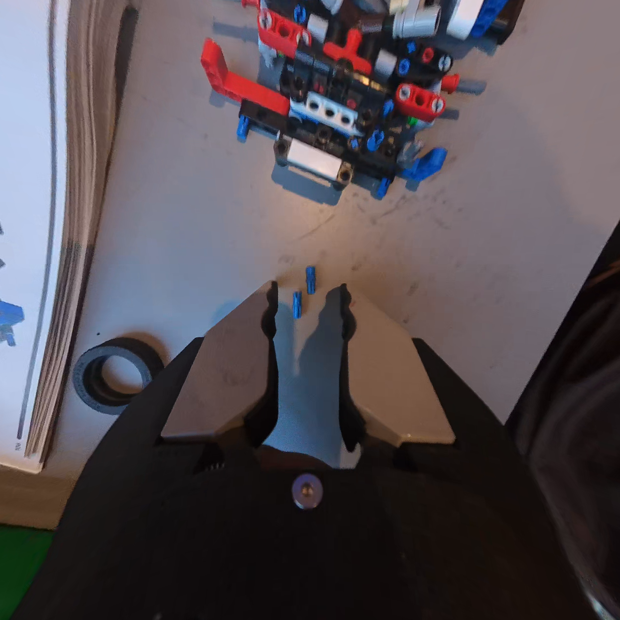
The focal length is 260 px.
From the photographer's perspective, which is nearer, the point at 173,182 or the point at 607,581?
the point at 173,182

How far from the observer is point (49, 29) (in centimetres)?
9.5

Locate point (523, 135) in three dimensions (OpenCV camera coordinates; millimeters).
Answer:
(122, -100, 148)

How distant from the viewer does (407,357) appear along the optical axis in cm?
8.5

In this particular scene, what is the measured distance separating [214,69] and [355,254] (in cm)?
10.8

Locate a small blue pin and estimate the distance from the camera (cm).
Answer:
[297,304], 15.2 cm

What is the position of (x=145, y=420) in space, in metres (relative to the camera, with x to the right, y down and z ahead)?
(-0.042, 0.028, 0.066)

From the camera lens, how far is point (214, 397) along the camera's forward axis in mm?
72

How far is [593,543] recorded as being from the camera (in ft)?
0.66

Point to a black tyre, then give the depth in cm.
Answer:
(112,376), 15.7 cm

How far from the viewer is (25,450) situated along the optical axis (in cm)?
14.9

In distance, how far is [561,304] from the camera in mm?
171

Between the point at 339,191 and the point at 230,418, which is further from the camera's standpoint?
the point at 339,191

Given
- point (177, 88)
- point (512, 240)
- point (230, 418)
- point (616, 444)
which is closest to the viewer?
point (230, 418)

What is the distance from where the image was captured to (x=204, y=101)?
0.437ft

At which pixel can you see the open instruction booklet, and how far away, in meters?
(36, 201), 0.118 meters

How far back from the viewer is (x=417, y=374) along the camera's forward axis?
80 millimetres

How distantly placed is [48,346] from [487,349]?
26.0 centimetres

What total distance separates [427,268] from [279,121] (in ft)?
0.38
